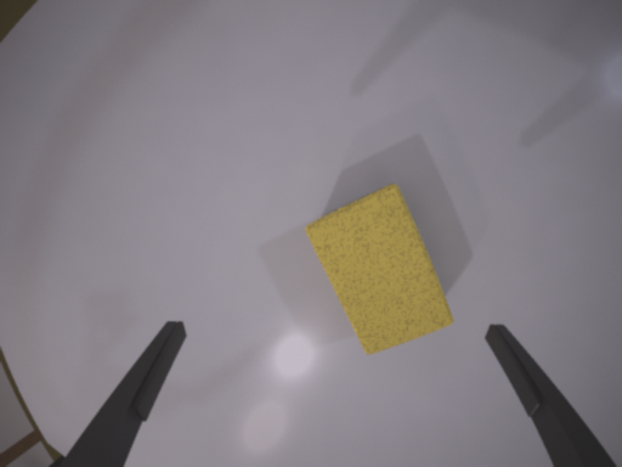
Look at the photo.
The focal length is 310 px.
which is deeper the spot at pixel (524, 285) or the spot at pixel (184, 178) The spot at pixel (184, 178).
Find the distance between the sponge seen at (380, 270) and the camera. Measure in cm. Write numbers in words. Sixteen centimetres.
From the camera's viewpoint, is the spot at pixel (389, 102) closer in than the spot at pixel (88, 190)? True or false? True.
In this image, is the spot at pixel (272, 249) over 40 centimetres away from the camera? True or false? False.
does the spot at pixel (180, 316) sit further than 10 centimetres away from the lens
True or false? True.
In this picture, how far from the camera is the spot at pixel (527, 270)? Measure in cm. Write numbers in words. Eighteen centimetres.
